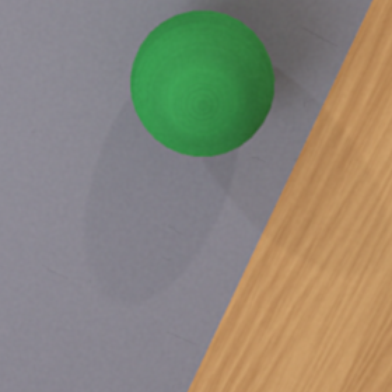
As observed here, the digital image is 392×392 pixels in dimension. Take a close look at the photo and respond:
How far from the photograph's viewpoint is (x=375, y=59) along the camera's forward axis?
0.331 metres

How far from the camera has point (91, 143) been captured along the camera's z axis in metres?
0.347

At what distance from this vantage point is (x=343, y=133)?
0.344m

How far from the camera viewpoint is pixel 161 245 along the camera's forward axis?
367 mm

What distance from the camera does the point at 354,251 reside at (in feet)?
1.203

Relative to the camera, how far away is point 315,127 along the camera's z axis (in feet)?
1.126

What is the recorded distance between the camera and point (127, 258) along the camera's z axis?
36.9cm

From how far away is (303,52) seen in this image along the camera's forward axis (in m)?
0.330

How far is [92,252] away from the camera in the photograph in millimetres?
369
